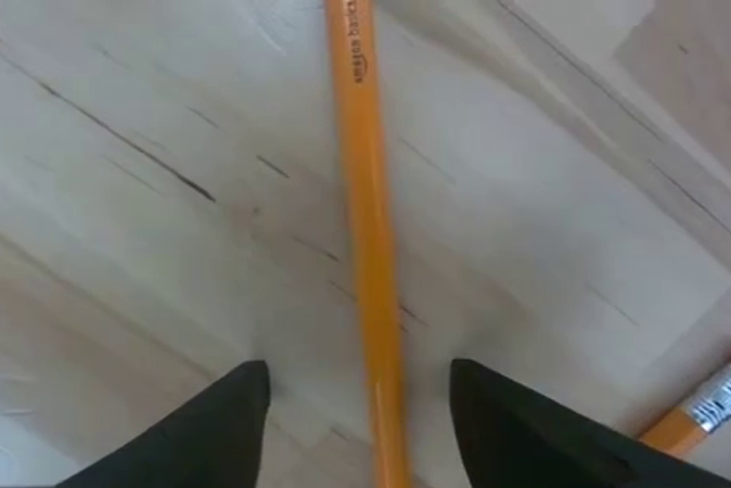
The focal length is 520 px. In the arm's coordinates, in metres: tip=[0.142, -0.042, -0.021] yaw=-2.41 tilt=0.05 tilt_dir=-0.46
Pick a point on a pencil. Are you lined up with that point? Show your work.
Pencil: at (364, 253)
Going straight down, the gripper lands at: (359, 373)
Offset right in the image: about 0.001 m
Offset up in the image: about 0.026 m
Image right, in the arm's axes = (cos(yaw), sin(yaw)) = (cos(-2.41), sin(-2.41)) = (-0.744, -0.668)
Image up, in the arm's axes = (-sin(yaw), cos(yaw)) = (0.668, -0.744)
Move = offset right * image right + offset up * image up = 0.001 * (-0.744, -0.668) + 0.026 * (0.668, -0.744) = (0.017, -0.020) m
Target = tip + move = (0.142, -0.042) + (0.017, -0.020) = (0.159, -0.062) m
Distance to move = sqrt(0.017^2 + (-0.020)^2) = 0.026 m
Lined up (within 0.02 m)? 0.026 >= 0.02, so no
